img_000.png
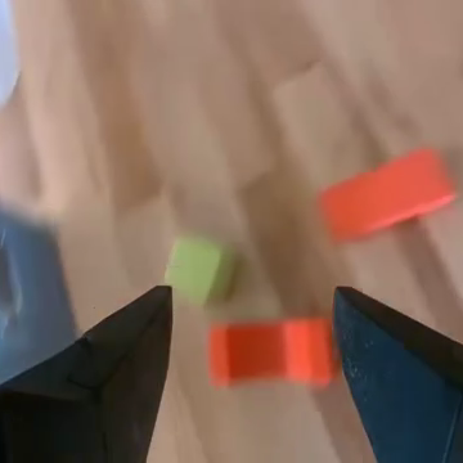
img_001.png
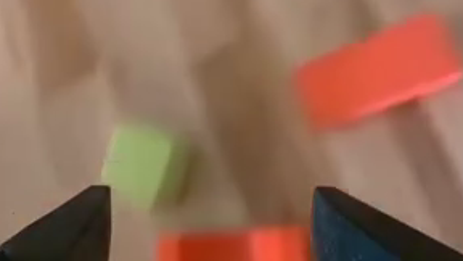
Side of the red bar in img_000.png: right.
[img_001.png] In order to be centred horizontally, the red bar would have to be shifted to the left.
